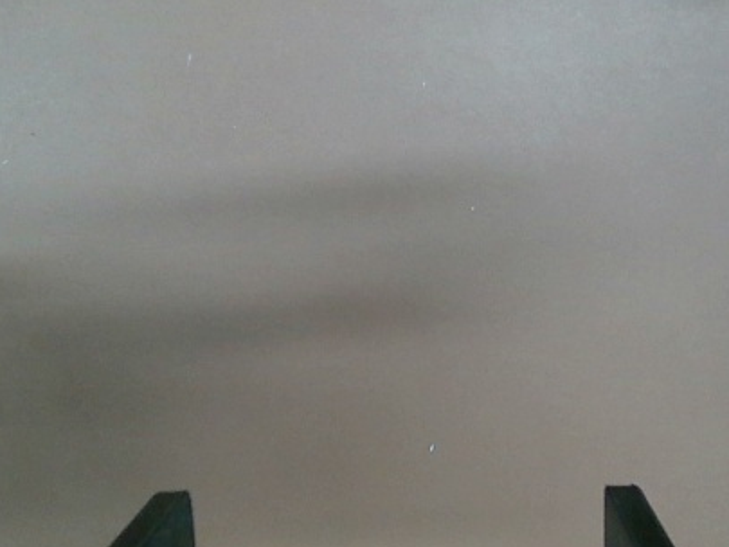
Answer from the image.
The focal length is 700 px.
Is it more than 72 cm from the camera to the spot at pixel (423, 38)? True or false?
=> false
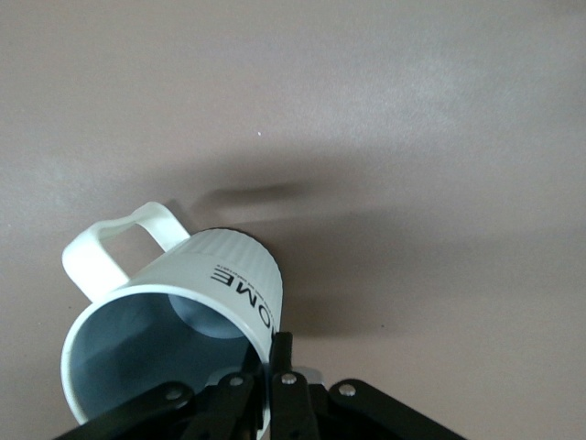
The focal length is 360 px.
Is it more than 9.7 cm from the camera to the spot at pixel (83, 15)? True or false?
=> true
